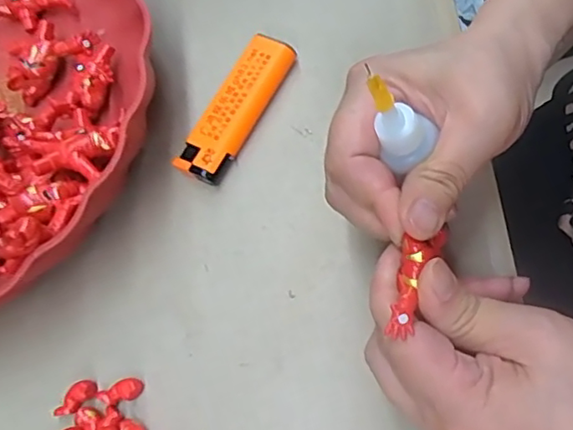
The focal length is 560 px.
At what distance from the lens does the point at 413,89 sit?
0.211 meters

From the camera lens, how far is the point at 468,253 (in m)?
0.255

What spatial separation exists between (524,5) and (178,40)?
18.6cm

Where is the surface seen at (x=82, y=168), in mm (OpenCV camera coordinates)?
(-84, -20, 274)

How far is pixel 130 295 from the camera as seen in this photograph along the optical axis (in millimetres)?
283

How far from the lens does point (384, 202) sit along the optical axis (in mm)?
206

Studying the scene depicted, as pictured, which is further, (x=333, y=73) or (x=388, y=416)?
(x=333, y=73)

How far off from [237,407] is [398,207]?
11.7 cm

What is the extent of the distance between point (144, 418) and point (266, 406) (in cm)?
5.5

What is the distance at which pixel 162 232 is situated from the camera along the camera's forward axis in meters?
0.290

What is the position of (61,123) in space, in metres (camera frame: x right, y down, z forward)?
(-0.105, -0.045, 0.312)

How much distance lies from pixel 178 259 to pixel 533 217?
22.7 centimetres

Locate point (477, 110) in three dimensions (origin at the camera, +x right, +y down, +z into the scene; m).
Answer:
(0.072, -0.040, 0.201)

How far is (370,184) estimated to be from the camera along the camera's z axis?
0.207 meters

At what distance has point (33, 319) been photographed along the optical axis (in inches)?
11.35

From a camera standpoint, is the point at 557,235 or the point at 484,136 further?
the point at 557,235

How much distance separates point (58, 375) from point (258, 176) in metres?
0.124

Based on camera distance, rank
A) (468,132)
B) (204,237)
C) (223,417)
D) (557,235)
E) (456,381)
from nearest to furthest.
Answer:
(456,381)
(468,132)
(223,417)
(204,237)
(557,235)

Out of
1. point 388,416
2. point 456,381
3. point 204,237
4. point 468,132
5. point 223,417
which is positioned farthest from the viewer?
point 204,237

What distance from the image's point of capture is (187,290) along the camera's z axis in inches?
10.97

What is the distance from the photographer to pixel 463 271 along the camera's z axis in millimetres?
254

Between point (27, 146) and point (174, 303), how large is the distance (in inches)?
3.85
